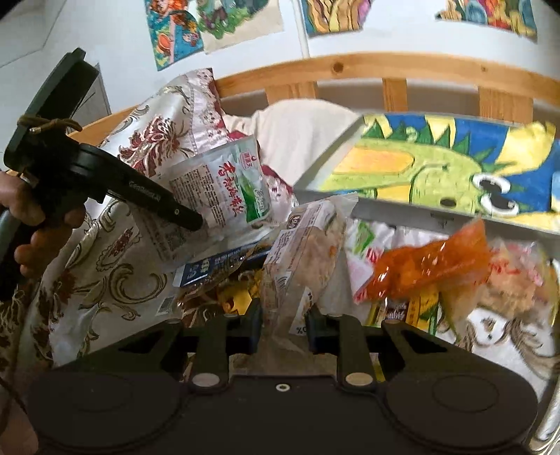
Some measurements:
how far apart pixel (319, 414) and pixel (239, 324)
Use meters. 0.055m
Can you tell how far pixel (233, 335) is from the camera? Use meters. 0.087m
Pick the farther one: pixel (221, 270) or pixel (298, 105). Pixel (298, 105)
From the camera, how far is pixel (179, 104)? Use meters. 0.425m
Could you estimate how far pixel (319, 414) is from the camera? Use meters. 0.046m
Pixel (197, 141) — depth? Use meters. 0.461m
